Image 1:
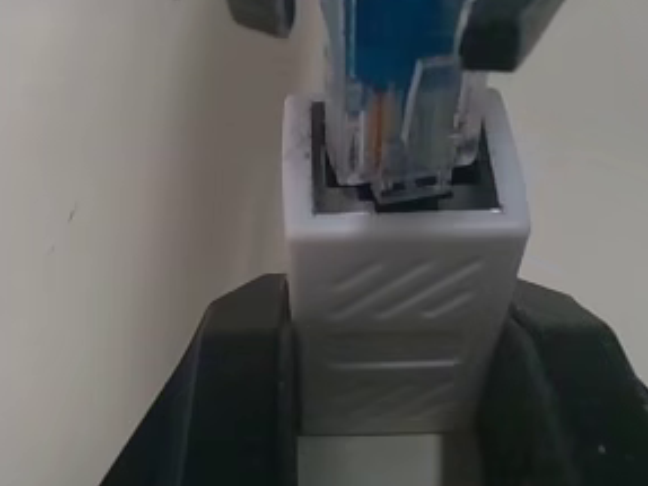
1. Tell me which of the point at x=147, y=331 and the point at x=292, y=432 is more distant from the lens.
Depth comparison of the point at x=147, y=331 and the point at x=292, y=432: the farther is the point at x=147, y=331.
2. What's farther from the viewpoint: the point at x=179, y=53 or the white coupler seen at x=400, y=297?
Looking at the point at x=179, y=53 and the white coupler seen at x=400, y=297, the one further back is the point at x=179, y=53.
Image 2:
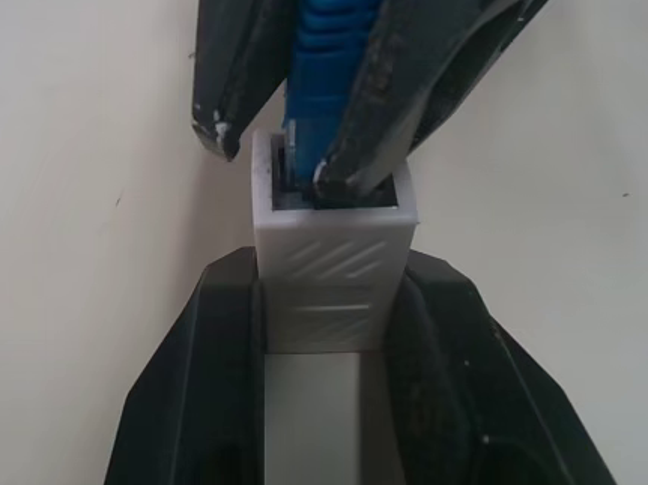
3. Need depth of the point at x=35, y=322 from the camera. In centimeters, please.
The depth at the point at x=35, y=322 is 10.1 centimeters.
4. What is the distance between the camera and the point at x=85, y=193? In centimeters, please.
From the lens, the point at x=85, y=193 is about 11.8 centimeters away.
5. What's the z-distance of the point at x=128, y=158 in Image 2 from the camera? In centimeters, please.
Along the camera's viewing axis, the point at x=128, y=158 in Image 2 is 12.4 centimeters out.
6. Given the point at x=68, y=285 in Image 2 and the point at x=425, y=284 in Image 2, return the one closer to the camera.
Between the point at x=68, y=285 in Image 2 and the point at x=425, y=284 in Image 2, the lens is nearest to the point at x=425, y=284 in Image 2.
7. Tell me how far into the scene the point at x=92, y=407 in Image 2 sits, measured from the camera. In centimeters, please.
The point at x=92, y=407 in Image 2 appears at a camera distance of 9.4 centimeters.
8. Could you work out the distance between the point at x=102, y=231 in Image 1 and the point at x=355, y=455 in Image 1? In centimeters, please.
The point at x=102, y=231 in Image 1 and the point at x=355, y=455 in Image 1 sit about 4.7 centimeters from each other.
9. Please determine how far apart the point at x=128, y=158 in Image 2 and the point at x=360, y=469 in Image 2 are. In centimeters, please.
Between the point at x=128, y=158 in Image 2 and the point at x=360, y=469 in Image 2, the distance is 7.8 centimeters.
